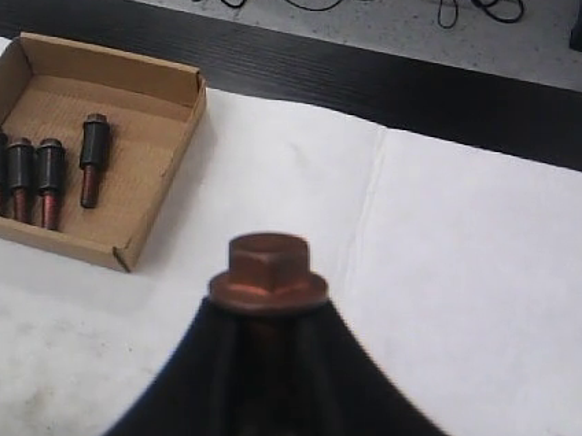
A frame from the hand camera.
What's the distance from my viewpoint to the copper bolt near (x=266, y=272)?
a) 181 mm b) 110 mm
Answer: b
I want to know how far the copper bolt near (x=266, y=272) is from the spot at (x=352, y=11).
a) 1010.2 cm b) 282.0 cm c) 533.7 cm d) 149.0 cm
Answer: d
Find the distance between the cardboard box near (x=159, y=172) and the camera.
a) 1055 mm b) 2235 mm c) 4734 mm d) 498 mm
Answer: d
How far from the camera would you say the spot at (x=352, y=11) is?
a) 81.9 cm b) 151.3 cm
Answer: b
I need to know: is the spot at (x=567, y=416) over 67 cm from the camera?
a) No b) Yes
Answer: a
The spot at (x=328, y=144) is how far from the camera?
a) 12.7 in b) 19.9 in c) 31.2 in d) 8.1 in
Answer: b
